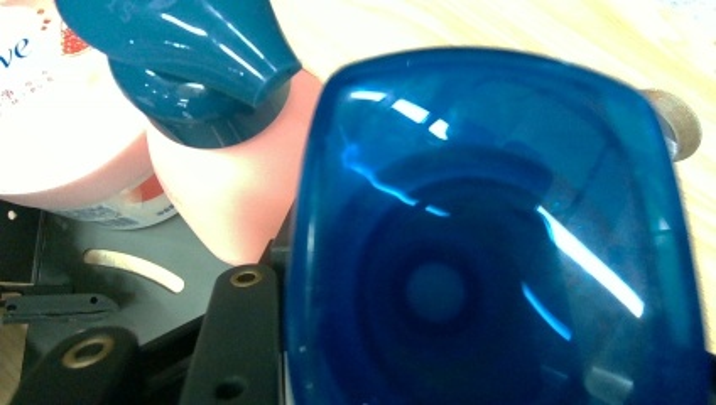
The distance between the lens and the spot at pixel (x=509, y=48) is 9.2 inches.
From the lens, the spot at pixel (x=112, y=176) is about 5.5 inches away.
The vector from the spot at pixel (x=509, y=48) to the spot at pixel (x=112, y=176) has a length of 9.1 inches.
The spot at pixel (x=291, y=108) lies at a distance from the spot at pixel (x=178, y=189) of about 1.6 inches.
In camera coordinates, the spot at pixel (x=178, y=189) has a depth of 4.2 inches.
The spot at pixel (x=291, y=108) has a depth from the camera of 3.8 inches.
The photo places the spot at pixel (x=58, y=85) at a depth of 5.4 inches.
